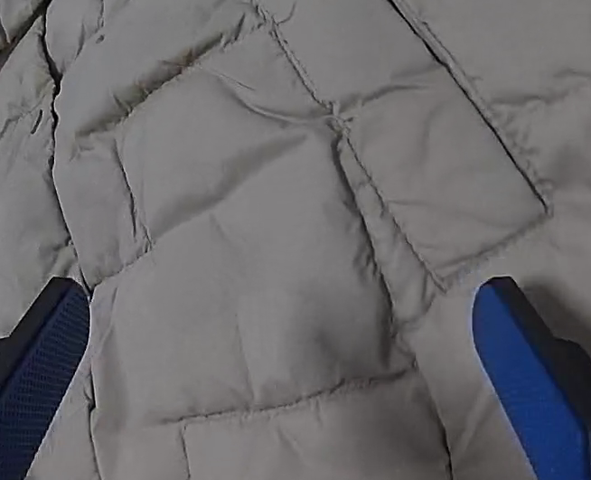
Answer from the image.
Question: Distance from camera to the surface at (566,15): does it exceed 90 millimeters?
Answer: Yes

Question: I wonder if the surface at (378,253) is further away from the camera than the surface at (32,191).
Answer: No

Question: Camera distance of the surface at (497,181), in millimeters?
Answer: The surface at (497,181) has a depth from the camera of 133 millimeters.

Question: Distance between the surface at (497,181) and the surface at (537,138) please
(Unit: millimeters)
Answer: A straight line from the surface at (497,181) to the surface at (537,138) would be 15 millimeters long.

